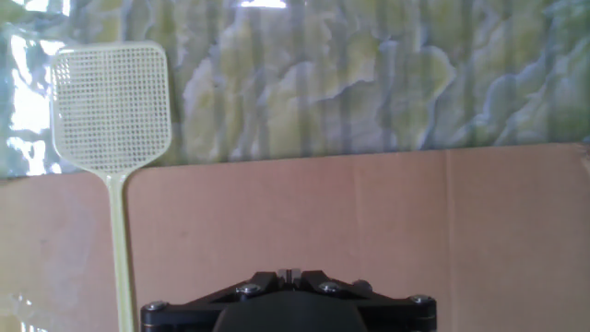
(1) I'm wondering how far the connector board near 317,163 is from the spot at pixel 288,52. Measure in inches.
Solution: No connector board in this image.
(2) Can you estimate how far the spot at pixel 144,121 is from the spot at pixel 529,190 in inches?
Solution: Roughly 14.5 in.
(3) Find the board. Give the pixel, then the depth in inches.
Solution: 370,221, 15.7 in
